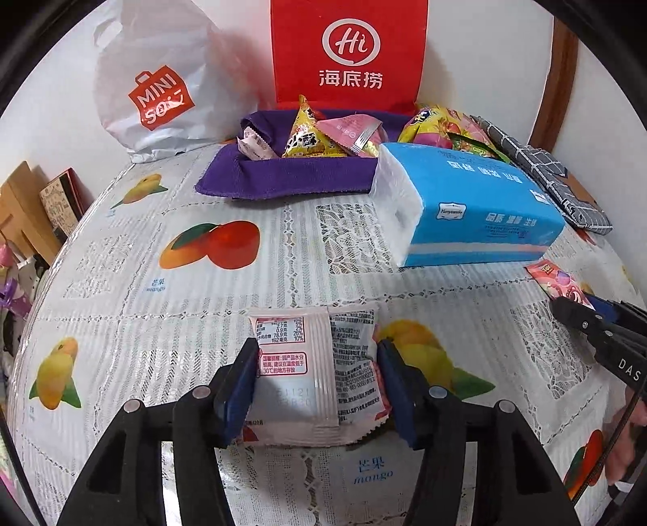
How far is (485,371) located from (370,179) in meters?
0.170

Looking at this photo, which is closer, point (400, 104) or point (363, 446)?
point (363, 446)

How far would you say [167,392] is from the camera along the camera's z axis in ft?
0.339

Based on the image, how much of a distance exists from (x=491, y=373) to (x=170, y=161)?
1.416ft

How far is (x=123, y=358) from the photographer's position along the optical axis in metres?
0.113

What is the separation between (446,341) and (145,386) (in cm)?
17.2

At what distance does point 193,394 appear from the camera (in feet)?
0.233

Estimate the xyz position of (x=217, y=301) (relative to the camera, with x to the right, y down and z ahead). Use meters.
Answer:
(-0.062, 0.012, 0.142)

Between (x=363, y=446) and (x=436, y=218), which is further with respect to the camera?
(x=436, y=218)

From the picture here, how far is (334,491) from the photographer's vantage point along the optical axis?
2.97 inches

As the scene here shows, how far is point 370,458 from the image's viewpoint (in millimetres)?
84

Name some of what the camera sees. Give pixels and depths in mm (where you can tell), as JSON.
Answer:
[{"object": "red Hi bag", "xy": [350, 53]}, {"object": "blue tissue pack", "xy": [469, 211], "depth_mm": 120}, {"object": "purple cloth", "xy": [279, 178], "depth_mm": 183}, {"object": "white Miniso bag", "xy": [158, 89]}, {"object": "tablecloth", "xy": [202, 308], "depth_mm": 139}]

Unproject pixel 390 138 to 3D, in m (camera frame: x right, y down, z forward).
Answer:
(0.103, -0.207, 0.308)

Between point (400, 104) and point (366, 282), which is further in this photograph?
point (400, 104)

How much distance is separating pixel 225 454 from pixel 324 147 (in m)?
0.266

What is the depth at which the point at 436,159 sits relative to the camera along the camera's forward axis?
0.141 meters

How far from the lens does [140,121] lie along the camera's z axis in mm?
240

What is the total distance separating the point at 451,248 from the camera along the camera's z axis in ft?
0.475
